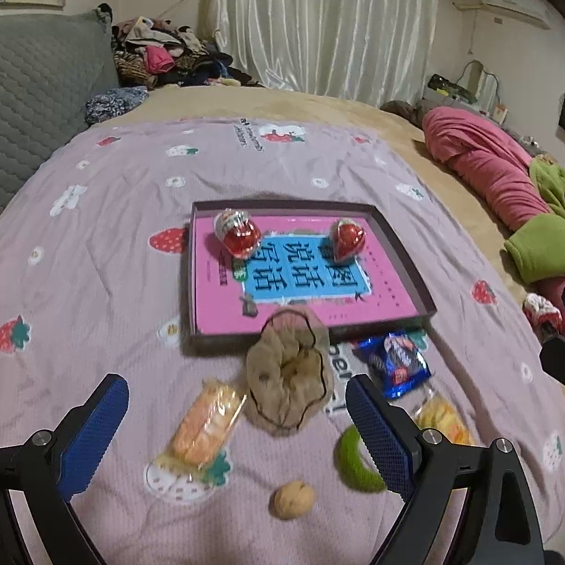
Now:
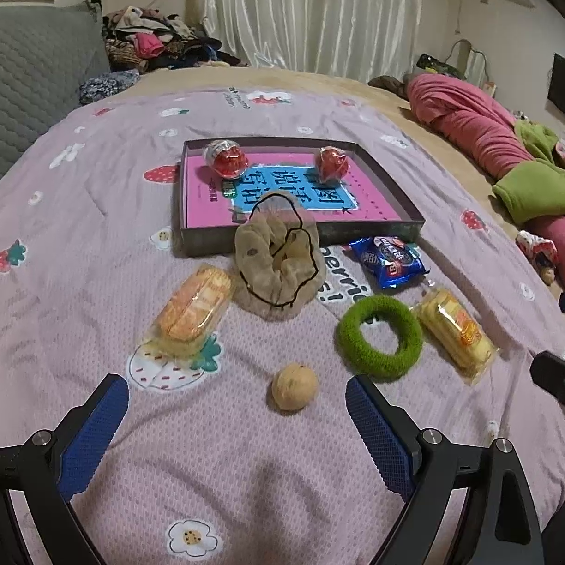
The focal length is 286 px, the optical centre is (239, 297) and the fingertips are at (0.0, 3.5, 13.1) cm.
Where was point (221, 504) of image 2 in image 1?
out of view
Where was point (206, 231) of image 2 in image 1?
[217, 338]
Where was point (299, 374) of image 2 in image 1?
[299, 497]
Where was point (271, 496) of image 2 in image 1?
out of view
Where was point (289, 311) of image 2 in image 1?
[295, 430]
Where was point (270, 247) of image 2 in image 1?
[281, 366]
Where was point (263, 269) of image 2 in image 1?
[273, 390]
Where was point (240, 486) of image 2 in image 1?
out of view
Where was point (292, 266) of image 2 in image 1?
[301, 383]
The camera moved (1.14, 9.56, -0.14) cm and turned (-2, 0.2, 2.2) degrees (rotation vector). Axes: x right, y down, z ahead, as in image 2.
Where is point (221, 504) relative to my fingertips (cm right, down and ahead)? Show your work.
Same point in image 1: out of view, so can't triangulate
Depth by eye ~ 14.7 cm
Right of the camera ~ -1.1 cm
Down from the camera ~ 13.2 cm
From the fingertips = (right, down, depth) - fingertips = (-1.1, 13.2, 14.7) - (0.0, 3.5, 13.1) = (-1.1, 9.7, 1.6) cm
Would closing now pinch that exact spot? no
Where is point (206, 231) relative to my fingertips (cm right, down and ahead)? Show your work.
Same point in image 1: (217, 338)
Lens distortion: small
Corrected for the turn = (217, 338) rotated by (2, -0.2, -2.2) degrees = (217, 329)
Parallax in y = 329 - 231 = 98 px
Pixels from centre = 329 - 297 = 32 px
Depth = (focal length * move down - pixels from centre * move ahead) / parallax = (286 * 9.56 - 32 * (-0.14)) / 98 = (2734.16 - (-4.48)) / 98 = 2738.64 / 98 = 27.9 cm
Right of the camera = (x - centre x) * depth / focal length = (206 - 239) * 27.9 / 286 = -3.2 cm
Down from the camera = (y - centre y) * depth / focal length = (231 - 297) * 27.9 / 286 = -6.4 cm
From the fingertips = (right, down, depth) - fingertips = (-3.2, -6.4, 27.9) - (0.0, 3.5, 13.1) = (-3.2, -9.9, 14.8) cm
Would closing now pinch that exact spot? no
